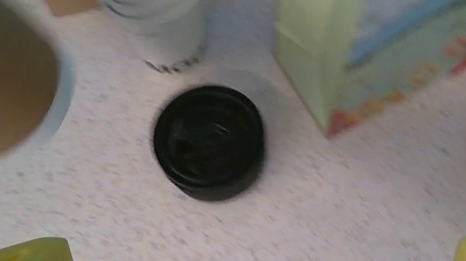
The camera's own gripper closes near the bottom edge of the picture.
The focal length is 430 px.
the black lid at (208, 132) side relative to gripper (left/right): left
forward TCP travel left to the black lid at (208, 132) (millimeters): 244
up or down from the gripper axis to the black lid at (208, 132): down
